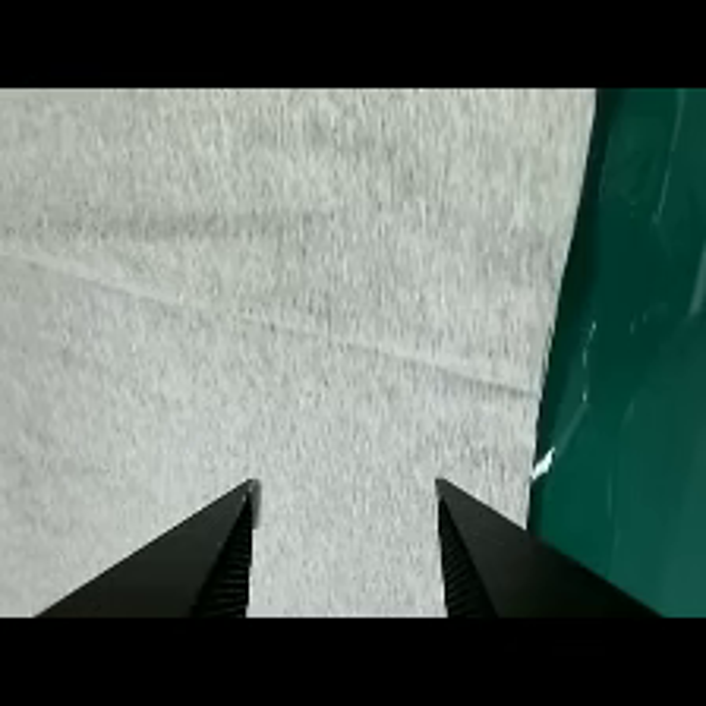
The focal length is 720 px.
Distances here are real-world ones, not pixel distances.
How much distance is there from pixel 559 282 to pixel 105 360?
0.658 feet

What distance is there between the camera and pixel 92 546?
0.39 metres

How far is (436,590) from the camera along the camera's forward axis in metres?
0.32

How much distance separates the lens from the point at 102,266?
1.035 feet

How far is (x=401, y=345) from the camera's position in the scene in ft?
0.92

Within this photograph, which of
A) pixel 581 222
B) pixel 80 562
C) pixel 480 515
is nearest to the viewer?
pixel 480 515

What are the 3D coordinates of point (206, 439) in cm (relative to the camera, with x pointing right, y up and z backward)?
(-4.6, -2.2, -33.3)

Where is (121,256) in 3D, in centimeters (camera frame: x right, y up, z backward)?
(-8.0, 5.8, -31.1)

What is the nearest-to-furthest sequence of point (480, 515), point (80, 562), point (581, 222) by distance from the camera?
point (480, 515) < point (581, 222) < point (80, 562)

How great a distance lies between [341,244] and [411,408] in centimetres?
7.1

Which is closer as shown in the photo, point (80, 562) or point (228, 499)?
point (228, 499)

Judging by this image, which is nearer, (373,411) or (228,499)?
(228,499)

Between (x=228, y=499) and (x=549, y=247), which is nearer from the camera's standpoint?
(x=228, y=499)

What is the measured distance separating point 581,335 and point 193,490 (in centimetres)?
18.9

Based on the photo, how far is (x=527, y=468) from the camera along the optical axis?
284mm

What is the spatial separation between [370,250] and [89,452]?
179 millimetres

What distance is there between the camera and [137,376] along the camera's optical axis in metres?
0.33

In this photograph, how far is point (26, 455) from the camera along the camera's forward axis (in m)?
0.38

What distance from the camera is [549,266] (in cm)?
25.4

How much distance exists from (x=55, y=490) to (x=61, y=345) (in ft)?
0.28

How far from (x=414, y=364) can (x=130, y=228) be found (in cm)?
13.1

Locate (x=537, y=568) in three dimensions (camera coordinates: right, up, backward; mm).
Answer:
(37, -29, -117)

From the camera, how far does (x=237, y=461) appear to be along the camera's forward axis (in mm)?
332
